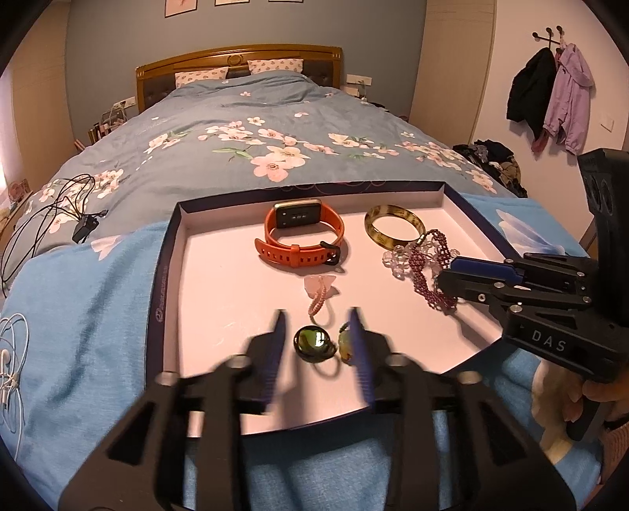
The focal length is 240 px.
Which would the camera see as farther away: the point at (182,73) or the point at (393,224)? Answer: point at (182,73)
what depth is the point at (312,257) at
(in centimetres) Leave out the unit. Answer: 17.7
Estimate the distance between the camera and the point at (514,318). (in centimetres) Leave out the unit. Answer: 8.5
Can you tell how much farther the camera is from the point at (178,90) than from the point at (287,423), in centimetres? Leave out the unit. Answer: 114.4
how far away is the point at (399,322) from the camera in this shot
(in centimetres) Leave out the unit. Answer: 15.6
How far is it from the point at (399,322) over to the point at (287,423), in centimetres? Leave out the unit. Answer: 9.8
